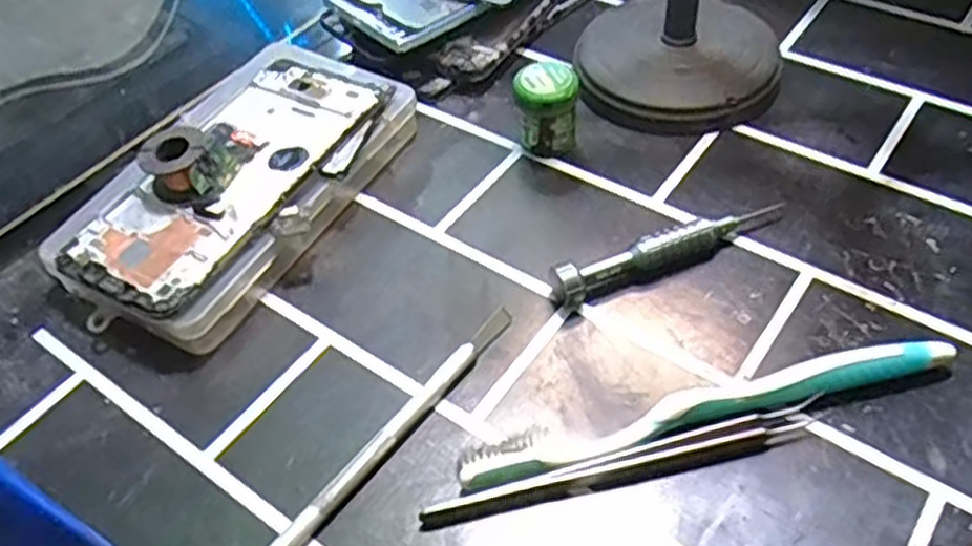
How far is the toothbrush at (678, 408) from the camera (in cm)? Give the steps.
Edges: (459, 471), (950, 344)
True size across the line of sight ≈ 18.7 cm
Apparent size = √((950 − 459)² + (471 − 344)²) = 507 px
Focal length ≈ 820 px
Distance = focal length × true size / apparent size = 820 × 18.7 / 507 = 30.2 cm
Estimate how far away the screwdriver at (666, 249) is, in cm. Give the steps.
Edges: (551, 292), (779, 215)
True size across the line of sight ≈ 10.4 cm
Apparent size = √((779 − 551)² + (292 − 215)²) = 241 px
Distance = focal length × true size / apparent size = 820 × 10.4 / 241 = 35.4 cm
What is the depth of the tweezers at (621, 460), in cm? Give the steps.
Edges: (418, 518), (813, 402)
True size across the line of sight ≈ 14.7 cm
Apparent size = √((813 − 418)² + (518 − 402)²) = 412 px
Distance = focal length × true size / apparent size = 820 × 14.7 / 412 = 29.3 cm
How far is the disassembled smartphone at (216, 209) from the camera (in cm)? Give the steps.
Edges: (89, 286), (346, 75)
True size across the line of sight ≈ 15.3 cm
Apparent size = √((346 − 89)² + (286 − 75)²) = 333 px
Distance = focal length × true size / apparent size = 820 × 15.3 / 333 = 37.7 cm
